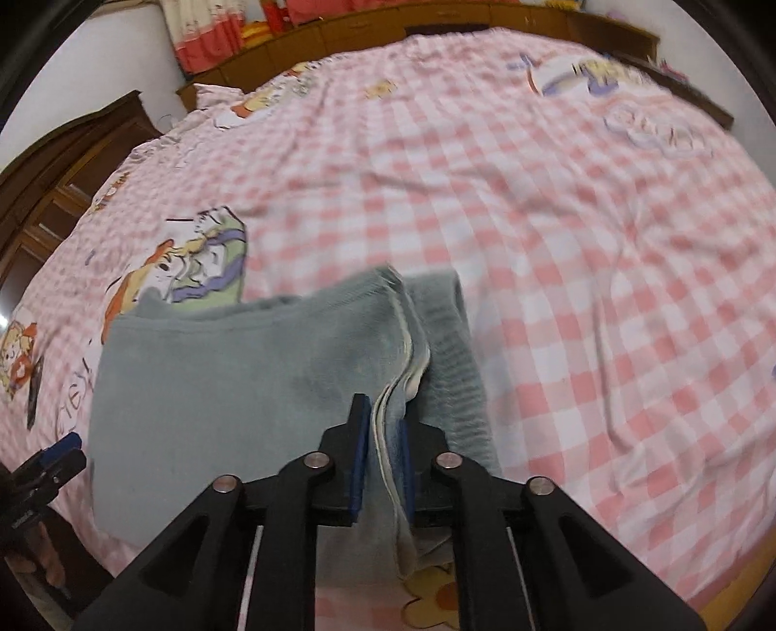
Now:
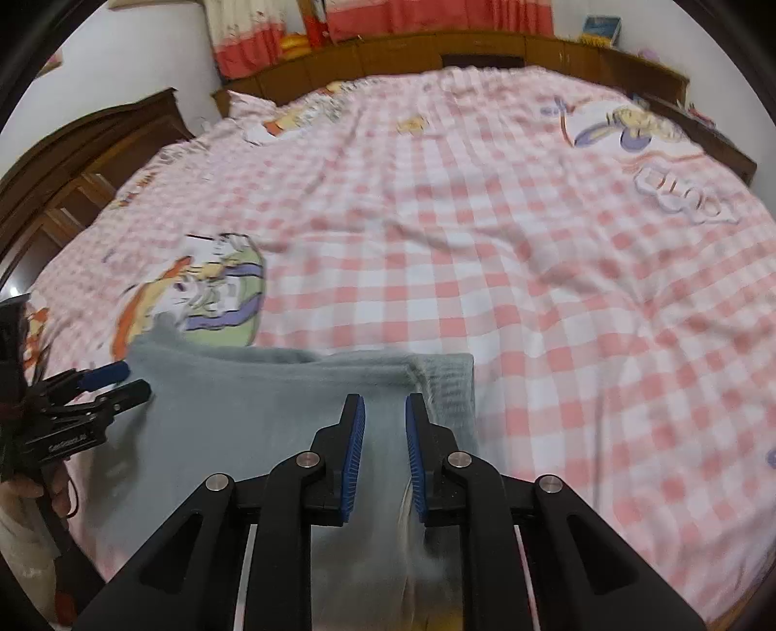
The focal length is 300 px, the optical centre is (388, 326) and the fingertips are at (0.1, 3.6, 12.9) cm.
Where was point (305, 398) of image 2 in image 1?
[292, 338]
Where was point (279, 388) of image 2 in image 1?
[266, 334]
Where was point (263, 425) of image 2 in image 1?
[251, 372]
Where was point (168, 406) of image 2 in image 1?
[155, 375]
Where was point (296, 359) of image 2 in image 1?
[282, 304]
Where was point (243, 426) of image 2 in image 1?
[234, 378]
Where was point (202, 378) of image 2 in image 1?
[190, 341]
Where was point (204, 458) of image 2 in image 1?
[195, 419]
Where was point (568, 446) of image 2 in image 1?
[570, 358]
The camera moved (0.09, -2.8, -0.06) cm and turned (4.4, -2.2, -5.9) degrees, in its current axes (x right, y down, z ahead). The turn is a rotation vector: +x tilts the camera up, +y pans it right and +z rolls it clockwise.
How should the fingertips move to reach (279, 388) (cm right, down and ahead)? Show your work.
In image 1: (266, 334)
Lens distortion: too large to triangulate
Depth by eye ≈ 17.2 cm
Right of the camera ≈ -6.7 cm
Down from the camera ≈ 3.8 cm
From the fingertips = (right, down, depth) − fingertips = (-6.7, 3.8, 17.2) − (0.1, 3.6, 12.9) = (-6.8, 0.2, 4.3) cm
Is that point where the fingertips would close? no
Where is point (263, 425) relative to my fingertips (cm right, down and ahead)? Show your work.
In image 1: (251, 372)
Lens distortion: too large to triangulate
Depth by eye ≈ 16.0 cm
Right of the camera ≈ -7.4 cm
Down from the camera ≈ 5.9 cm
From the fingertips = (right, down, depth) − fingertips = (-7.4, 5.9, 16.0) − (0.1, 3.6, 12.9) = (-7.5, 2.3, 3.1) cm
Is that point where the fingertips would close? no
